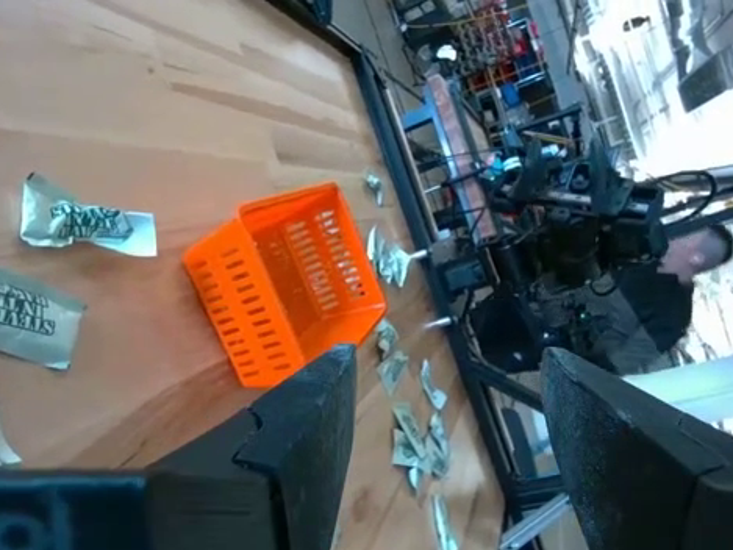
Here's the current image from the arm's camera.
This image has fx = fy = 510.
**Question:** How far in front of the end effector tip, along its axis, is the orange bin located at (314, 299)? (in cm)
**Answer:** about 29.4 centimeters

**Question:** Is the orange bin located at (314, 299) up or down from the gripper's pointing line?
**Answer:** down

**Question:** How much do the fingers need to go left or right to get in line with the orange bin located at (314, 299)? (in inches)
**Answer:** 3.5 inches to the left

